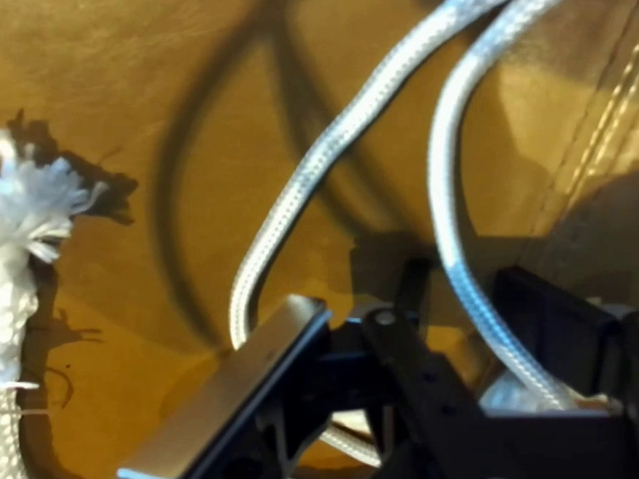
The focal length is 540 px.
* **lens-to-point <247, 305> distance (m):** 0.168
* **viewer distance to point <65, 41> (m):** 0.146
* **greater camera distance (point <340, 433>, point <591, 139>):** point <340, 433>
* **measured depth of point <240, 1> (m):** 0.132
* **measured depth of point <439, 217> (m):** 0.143
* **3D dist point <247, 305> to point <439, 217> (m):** 0.066
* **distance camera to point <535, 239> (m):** 0.143
